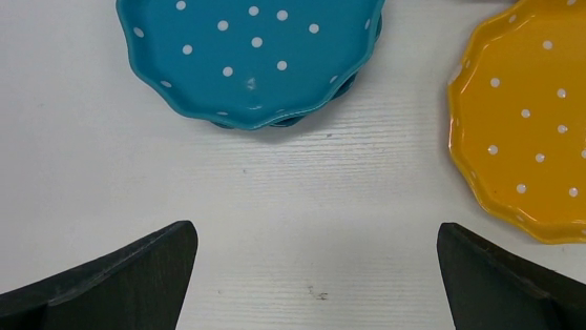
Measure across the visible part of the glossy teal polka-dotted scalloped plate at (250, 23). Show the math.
Physical span ≈ 18.6 cm
Edges: (123, 26), (379, 26)
Span in pixels = 379 - 123 = 256 px
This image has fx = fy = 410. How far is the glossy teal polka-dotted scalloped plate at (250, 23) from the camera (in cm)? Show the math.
Depth = focal length · physical span / span in pixels = 410 · 18.6 / 256 = 29.8 cm
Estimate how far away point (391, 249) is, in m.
0.330
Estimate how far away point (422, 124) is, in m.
0.330
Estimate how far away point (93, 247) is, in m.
0.340
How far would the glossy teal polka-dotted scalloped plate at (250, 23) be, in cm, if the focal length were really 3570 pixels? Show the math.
Depth = focal length · physical span / span in pixels = 3570 · 18.6 / 256 = 259.4 cm
